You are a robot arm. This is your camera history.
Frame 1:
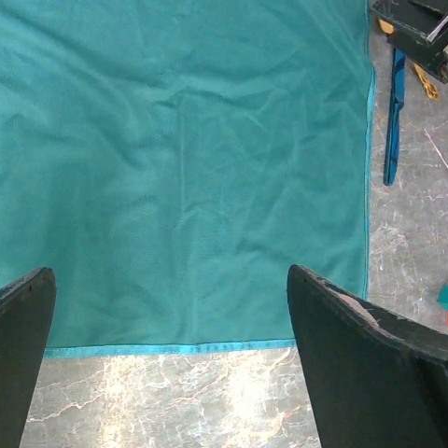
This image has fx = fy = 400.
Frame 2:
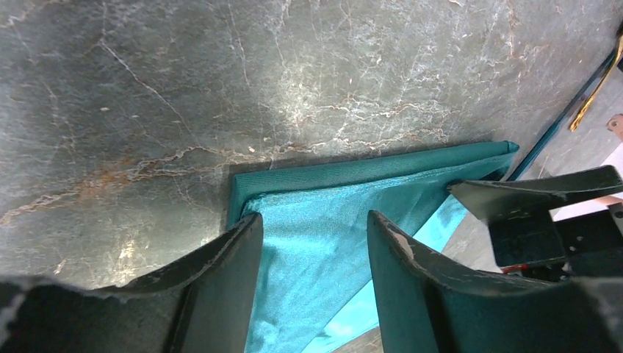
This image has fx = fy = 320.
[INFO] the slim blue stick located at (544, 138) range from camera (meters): 0.325
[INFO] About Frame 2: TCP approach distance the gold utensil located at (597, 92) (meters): 0.196
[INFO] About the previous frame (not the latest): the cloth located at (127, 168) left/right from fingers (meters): 0.037 to the left
